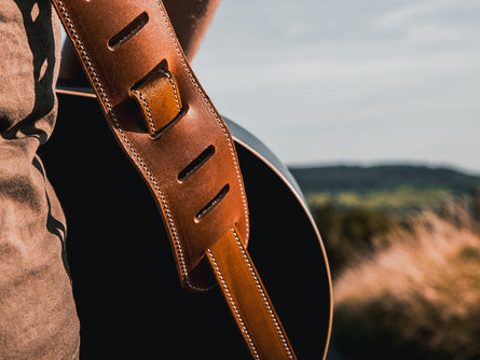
- Figure out the length of the strap keeper loop @ <158, 100>. Round it.
- 4cm
- Looking at the picture, what's the actual width of the strap keeper loop @ <158, 100>? Round it.
- 3cm
- What's the range from the camera to the strap keeper loop @ <158, 100>? Round it.
- 49cm
